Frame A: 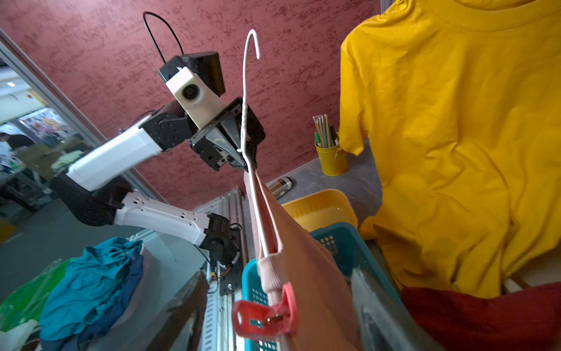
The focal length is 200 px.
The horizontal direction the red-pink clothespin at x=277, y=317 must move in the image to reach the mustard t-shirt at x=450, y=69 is right.
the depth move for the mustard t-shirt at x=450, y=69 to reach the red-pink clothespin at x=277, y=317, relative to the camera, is closer
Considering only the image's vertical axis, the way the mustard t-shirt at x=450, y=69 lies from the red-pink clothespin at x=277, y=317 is up.
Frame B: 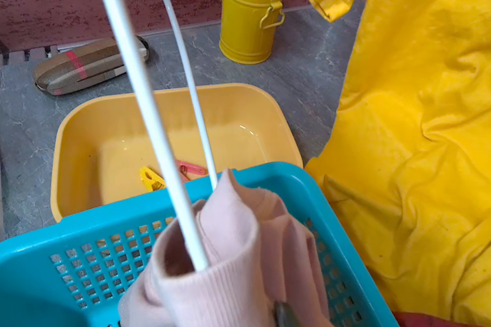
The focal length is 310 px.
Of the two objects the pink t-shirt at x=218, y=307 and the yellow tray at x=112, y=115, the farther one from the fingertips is the yellow tray.
